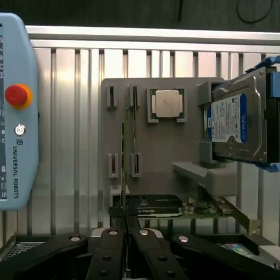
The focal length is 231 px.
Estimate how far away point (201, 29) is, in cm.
124.7
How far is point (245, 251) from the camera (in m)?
0.354
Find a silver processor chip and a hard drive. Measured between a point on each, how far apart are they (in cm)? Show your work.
Silver processor chip: pixel (167, 104), depth ≈ 36.6 cm
Hard drive: pixel (234, 125), depth ≈ 28.9 cm
Gap across the image ≈ 7.8 cm
Depth gap = 36.6 - 28.9 = 7.7 cm
Total distance = √(gap across the image² + depth gap²) = √(7.8² + 7.7²) = 11.0 cm
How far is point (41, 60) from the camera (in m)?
0.377
